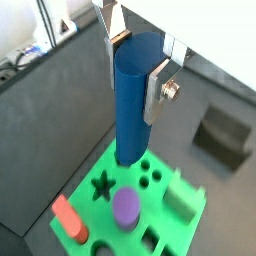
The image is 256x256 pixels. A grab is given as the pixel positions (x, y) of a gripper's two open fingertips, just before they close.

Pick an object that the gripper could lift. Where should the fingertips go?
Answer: [[165, 181], [198, 217]]

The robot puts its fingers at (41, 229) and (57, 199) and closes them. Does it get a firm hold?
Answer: No

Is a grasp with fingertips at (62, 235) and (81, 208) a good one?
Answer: Yes

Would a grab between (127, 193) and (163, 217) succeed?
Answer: No

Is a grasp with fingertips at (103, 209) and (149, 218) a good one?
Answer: Yes

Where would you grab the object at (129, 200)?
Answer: [[107, 213], [144, 209]]

